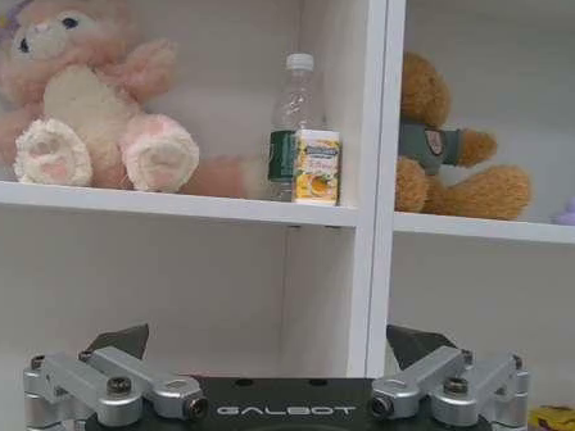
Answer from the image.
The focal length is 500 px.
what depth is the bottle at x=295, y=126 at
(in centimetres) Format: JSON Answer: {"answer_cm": 56.8}
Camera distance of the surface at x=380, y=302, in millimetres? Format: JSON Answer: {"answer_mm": 489}
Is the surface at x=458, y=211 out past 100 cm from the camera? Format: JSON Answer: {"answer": false}
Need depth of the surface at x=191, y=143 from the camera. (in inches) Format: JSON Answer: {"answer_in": 19.0}
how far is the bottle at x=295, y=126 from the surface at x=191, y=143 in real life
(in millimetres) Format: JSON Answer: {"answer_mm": 135}
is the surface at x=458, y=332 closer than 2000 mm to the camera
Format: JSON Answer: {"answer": true}
